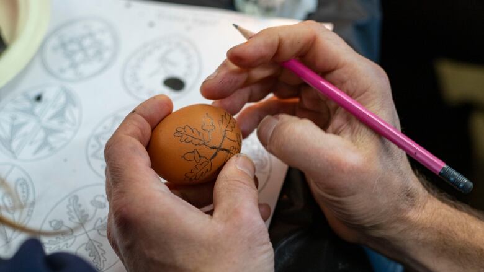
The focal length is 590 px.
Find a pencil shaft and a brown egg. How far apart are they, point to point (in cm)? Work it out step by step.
Pencil shaft: at (375, 122), depth ≈ 32.4 cm
Brown egg: at (193, 144), depth ≈ 31.7 cm
Offset across the image ≈ 10.0 cm
Depth offset = 32.4 − 31.7 = 0.7 cm
Straight-line distance = √(offset across the image² + depth offset²) = √(10.0² + 0.7²) = 10.0 cm
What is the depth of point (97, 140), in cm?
40.0
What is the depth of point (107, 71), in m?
0.429
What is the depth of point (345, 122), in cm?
33.8
